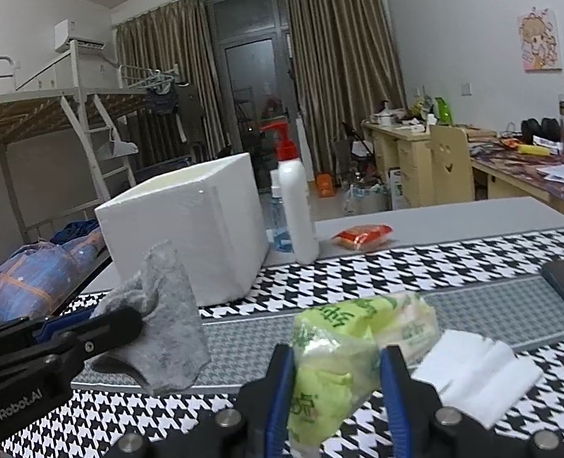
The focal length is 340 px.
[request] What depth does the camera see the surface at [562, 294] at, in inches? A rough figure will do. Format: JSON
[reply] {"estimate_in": 10}
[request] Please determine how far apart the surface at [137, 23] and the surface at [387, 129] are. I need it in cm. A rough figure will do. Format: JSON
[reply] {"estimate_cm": 348}
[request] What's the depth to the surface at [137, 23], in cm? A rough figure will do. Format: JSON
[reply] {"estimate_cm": 342}
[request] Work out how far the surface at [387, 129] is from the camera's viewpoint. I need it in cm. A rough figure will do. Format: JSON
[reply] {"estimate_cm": 234}
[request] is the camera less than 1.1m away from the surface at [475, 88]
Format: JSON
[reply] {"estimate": false}
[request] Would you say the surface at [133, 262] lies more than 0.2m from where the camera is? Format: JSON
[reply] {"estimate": true}
